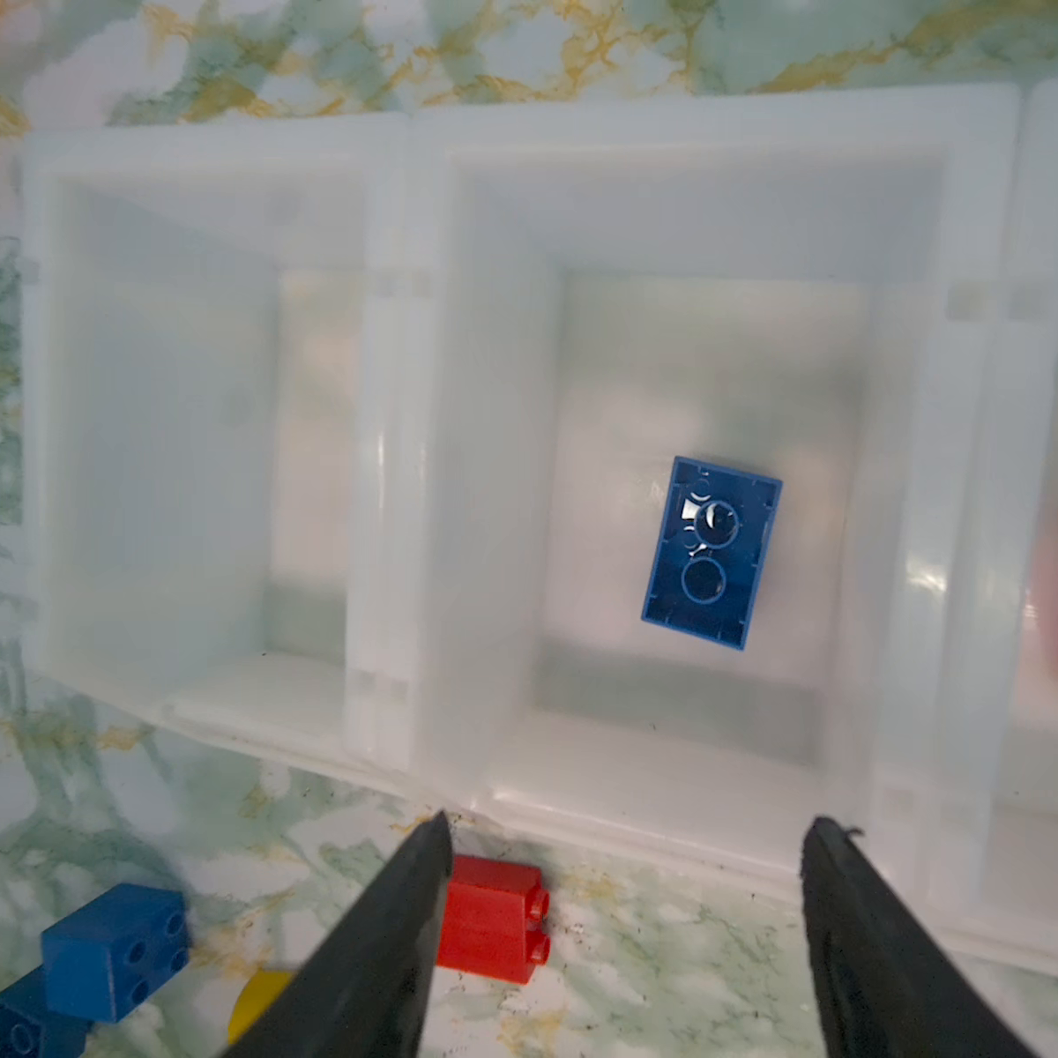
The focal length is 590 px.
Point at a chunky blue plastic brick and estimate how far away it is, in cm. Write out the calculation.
Location: (718, 516)
Endpoints: (659, 541), (762, 565)
Apparent size = sqrt((762 - 659)^2 + (565 - 541)^2) = 106 px
Real size ≈ 3.0 cm
Depth = focal length * real size / apparent size = 590 * 3.0 / 106 = 16.7 cm
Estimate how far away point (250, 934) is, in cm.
25.2
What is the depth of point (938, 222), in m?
0.104
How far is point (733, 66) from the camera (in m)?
0.182
